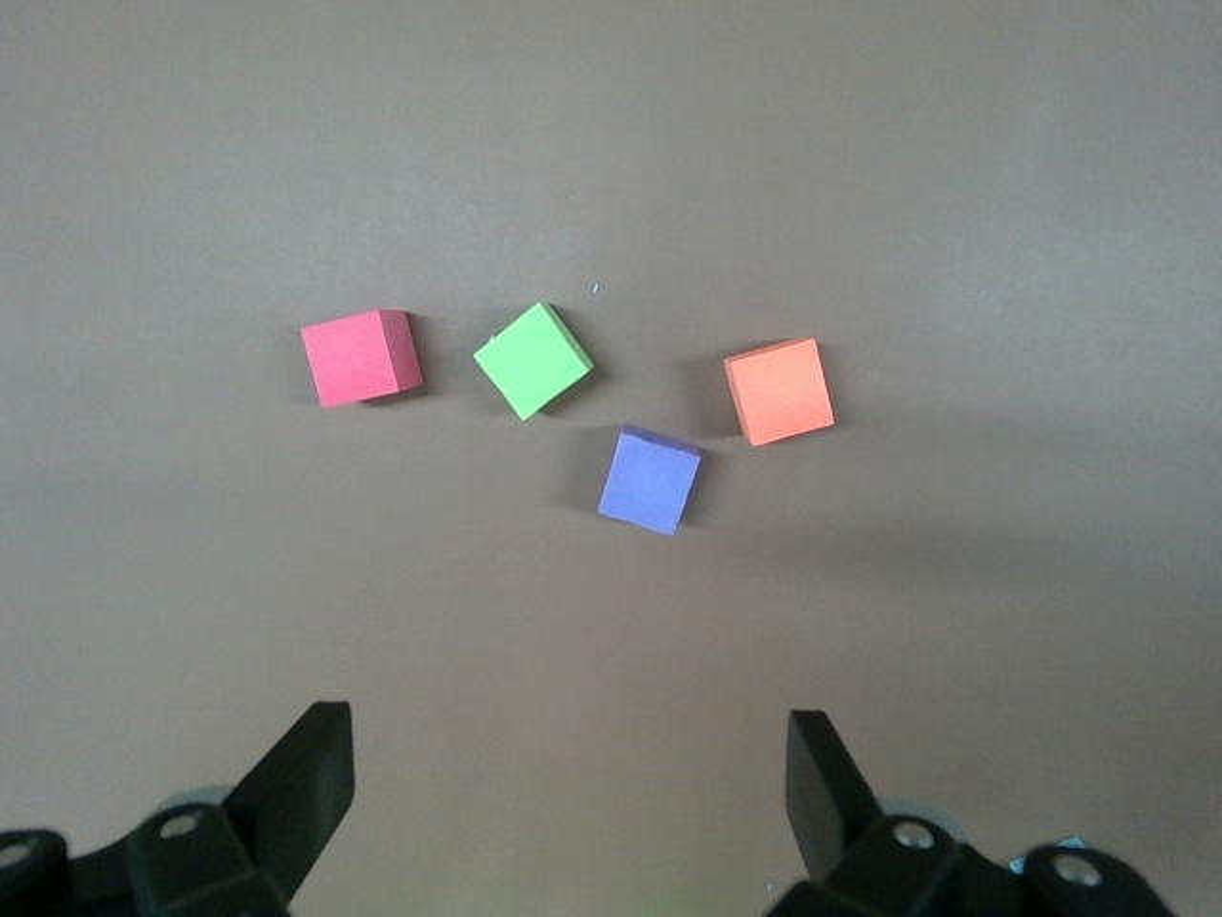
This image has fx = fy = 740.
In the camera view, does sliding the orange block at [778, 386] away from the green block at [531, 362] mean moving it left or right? right
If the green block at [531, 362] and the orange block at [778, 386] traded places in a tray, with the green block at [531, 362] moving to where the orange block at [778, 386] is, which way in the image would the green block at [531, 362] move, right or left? right
